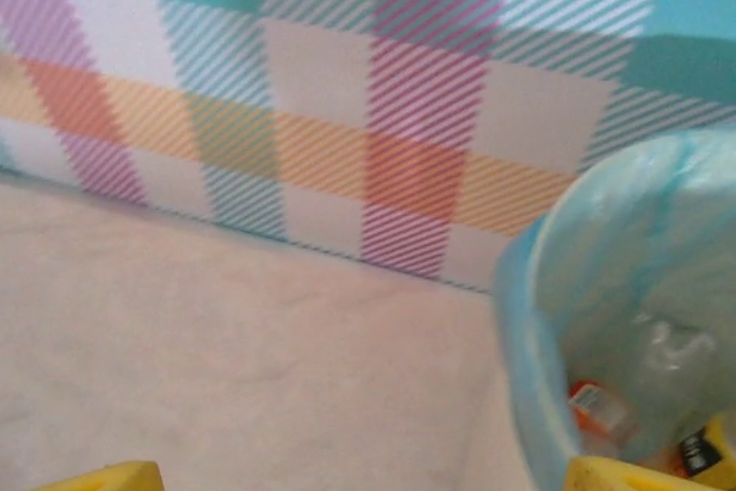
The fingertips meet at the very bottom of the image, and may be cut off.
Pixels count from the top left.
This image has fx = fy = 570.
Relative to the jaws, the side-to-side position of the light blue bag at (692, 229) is 7.8 inches to the right.
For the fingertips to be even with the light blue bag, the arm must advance 9.7 inches.
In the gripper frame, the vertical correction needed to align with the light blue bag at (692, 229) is 2.0 inches down.
